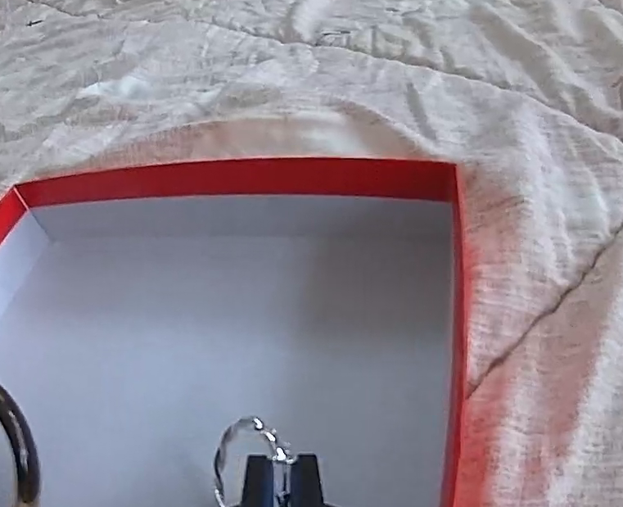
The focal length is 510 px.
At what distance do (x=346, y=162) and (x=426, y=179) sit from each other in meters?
0.029

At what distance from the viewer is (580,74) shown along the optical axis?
0.280 m

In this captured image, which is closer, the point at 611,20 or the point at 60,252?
the point at 60,252

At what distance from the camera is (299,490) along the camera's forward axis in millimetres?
95

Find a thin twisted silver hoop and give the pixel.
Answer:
(227, 450)

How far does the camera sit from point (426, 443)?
5.20 inches

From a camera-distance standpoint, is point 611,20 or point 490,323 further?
point 611,20

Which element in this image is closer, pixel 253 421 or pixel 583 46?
pixel 253 421

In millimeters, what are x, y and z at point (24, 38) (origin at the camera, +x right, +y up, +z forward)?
(-516, 425, 764)

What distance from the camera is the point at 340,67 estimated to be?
0.340 meters

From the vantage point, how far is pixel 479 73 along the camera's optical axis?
29.8 cm

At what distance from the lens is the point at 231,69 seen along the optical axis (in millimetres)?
385

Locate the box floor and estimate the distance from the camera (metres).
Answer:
[142,360], 0.173 metres

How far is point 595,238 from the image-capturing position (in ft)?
0.588

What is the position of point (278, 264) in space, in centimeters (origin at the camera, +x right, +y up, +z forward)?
(-1.3, -0.4, 19.7)

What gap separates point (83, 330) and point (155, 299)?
0.110ft

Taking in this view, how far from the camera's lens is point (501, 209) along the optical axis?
186mm

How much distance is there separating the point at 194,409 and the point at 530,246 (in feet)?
0.438

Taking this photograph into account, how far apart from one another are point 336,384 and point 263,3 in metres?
0.521
